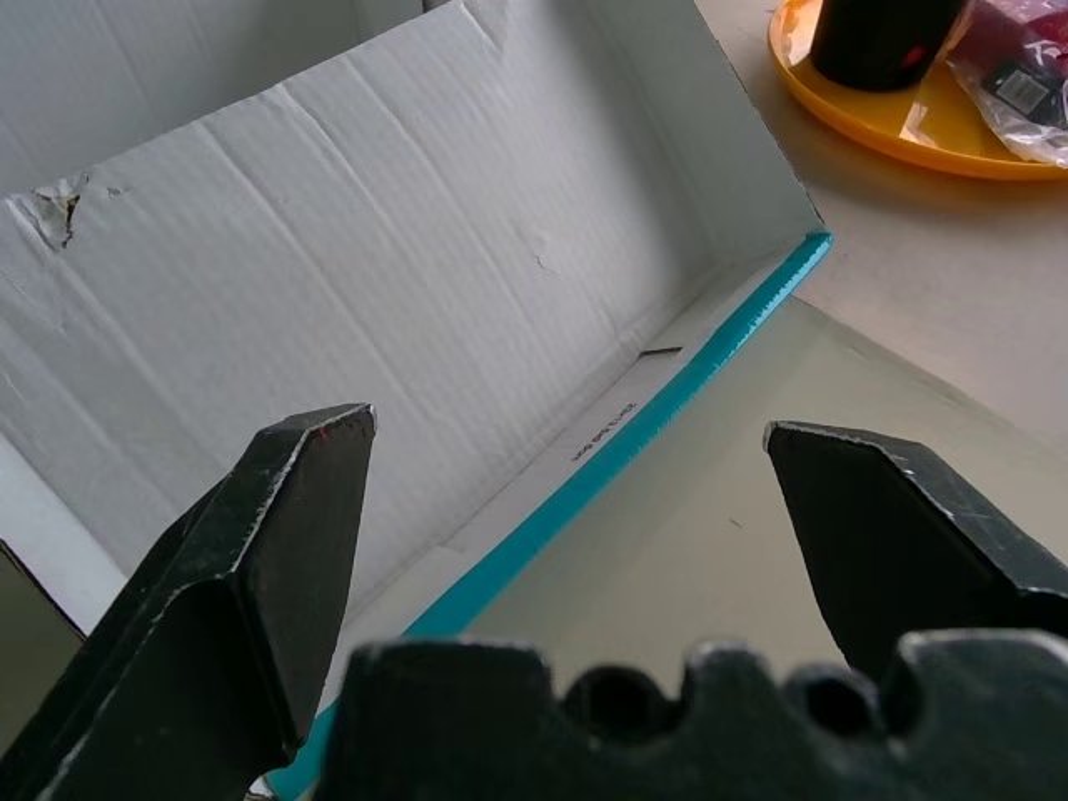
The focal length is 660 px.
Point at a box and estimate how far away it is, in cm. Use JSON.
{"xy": [513, 221], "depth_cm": 21.7}
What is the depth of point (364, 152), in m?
0.19
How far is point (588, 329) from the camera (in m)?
0.23
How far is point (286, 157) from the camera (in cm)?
18.1
